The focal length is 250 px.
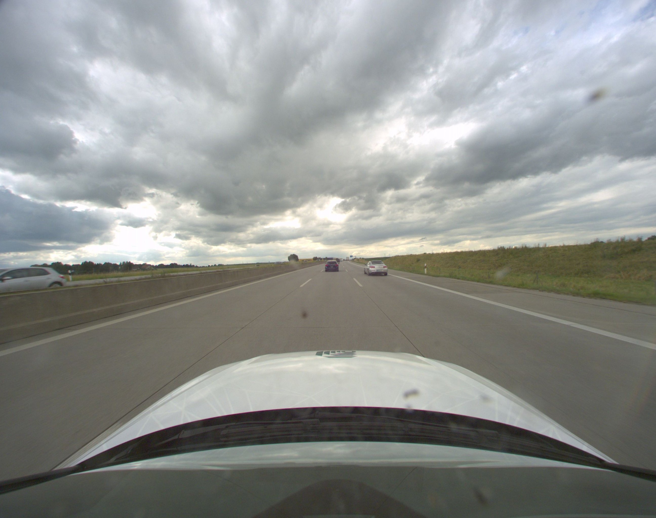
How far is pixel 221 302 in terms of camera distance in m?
9.16

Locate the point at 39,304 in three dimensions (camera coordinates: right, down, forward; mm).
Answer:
(-6481, 1030, 5424)

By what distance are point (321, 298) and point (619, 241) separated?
39.7 metres

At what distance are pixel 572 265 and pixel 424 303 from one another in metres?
34.0

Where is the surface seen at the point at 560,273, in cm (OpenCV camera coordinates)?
(2802, 188, 3011)

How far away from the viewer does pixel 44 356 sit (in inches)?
161

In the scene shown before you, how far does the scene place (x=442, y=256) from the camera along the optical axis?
7300cm

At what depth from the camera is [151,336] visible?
16.6 ft

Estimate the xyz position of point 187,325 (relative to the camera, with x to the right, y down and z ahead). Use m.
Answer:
(-3.51, 1.62, 5.92)

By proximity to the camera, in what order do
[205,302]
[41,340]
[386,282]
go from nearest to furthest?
1. [41,340]
2. [205,302]
3. [386,282]

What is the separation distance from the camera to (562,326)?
531cm

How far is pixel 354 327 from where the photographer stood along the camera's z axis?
18.1ft

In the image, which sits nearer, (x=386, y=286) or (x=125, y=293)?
(x=125, y=293)

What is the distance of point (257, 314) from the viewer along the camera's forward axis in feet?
23.3

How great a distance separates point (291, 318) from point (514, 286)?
1236 centimetres

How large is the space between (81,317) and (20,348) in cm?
190

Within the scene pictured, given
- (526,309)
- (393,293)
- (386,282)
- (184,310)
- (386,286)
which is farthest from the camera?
(386,282)

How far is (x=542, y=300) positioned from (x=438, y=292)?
11.6 feet

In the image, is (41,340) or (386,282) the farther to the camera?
(386,282)

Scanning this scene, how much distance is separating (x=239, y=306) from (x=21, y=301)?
4.64 meters

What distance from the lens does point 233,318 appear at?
6549 mm

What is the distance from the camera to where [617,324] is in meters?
5.47

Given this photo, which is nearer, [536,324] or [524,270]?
[536,324]
